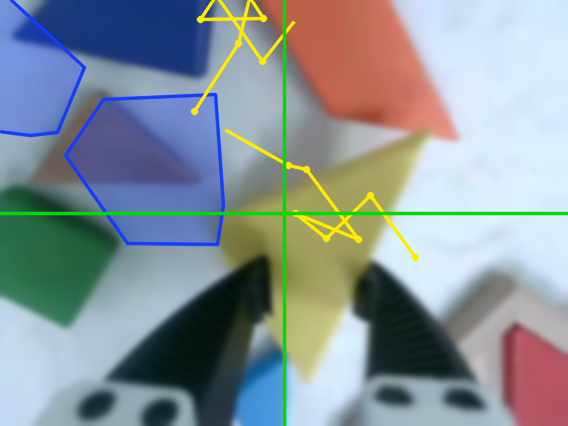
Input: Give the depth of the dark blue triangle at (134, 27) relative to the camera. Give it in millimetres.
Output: 76 mm
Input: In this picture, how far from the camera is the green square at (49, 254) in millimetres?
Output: 104 mm
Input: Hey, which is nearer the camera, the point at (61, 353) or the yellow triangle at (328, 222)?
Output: The yellow triangle at (328, 222)
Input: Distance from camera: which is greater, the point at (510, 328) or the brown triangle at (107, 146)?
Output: The point at (510, 328)
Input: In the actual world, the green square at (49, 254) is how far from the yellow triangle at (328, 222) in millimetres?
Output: 74 mm
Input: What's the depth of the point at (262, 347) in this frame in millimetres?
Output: 130 mm
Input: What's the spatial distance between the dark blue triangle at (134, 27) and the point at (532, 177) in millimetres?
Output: 91 mm
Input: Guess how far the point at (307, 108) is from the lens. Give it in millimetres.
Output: 90 mm
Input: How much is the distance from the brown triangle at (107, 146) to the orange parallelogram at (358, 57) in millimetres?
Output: 60 mm
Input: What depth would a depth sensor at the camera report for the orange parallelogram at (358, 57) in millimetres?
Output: 83 mm
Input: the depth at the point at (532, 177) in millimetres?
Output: 93 mm
